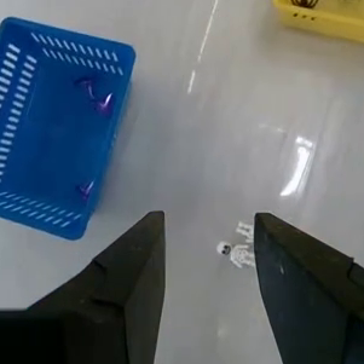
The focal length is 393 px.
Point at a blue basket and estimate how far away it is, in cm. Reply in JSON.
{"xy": [45, 121], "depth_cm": 35.4}
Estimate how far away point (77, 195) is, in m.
0.345
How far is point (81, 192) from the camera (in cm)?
34.4
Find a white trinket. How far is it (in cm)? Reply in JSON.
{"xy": [238, 255], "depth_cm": 32.8}
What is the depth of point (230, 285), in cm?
33.2
